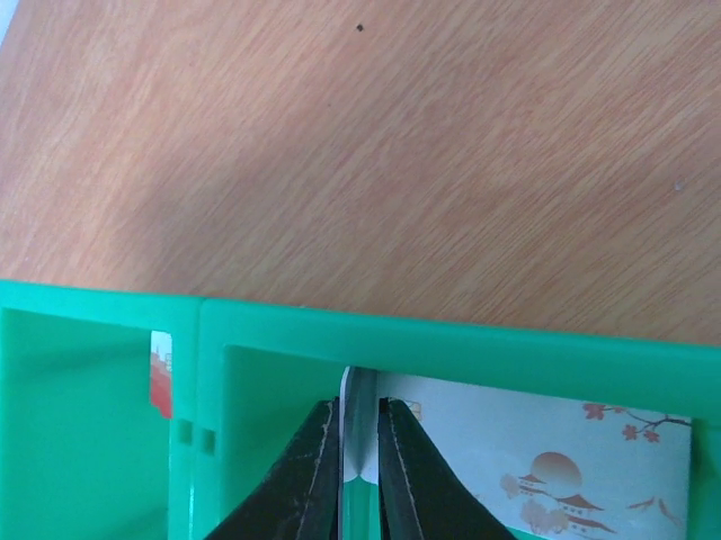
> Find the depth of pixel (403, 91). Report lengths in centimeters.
16.9 cm
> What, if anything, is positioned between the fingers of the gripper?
A thin, pale, card-like item appears to be between the dark gripper fingers.
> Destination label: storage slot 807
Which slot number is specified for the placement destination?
Slot 807
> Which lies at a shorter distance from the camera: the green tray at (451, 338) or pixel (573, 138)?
The green tray at (451, 338)
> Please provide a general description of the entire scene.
The view looks down on a wood-grained surface with green plastic containers along the lower part of the image. Dark gripper fingers reach into one container, where there is a pale, flat item decorated with blossoms, a round sun-like shape and pagoda-style roofs. A small red and white item is partly visible in the neighboring container.
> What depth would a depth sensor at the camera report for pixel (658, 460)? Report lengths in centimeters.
10.8 cm
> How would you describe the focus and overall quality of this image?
The image is somewhat soft and slightly grainy, although the main objects remain recognizable.
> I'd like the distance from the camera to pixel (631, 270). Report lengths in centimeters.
13.1 cm
